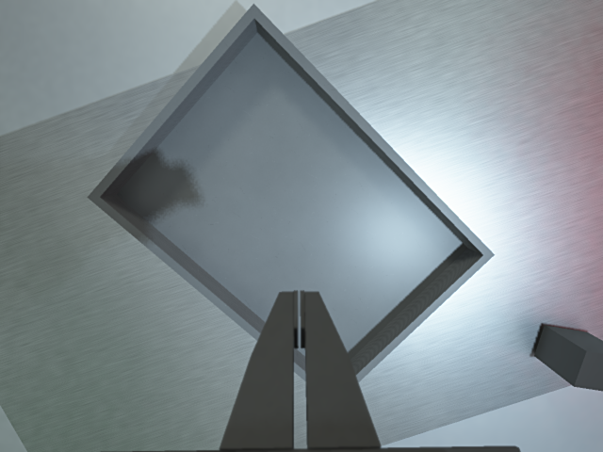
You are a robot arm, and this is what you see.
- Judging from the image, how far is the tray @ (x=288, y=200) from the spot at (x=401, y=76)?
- 0.135 m
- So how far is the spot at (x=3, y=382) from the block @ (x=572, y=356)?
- 0.503 m
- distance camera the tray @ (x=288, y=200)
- 0.275 m
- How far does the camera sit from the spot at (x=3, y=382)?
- 0.299 m
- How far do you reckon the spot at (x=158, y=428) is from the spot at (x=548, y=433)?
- 0.389 m
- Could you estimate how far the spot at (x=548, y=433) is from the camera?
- 0.331 m
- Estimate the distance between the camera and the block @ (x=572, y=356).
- 0.274 m
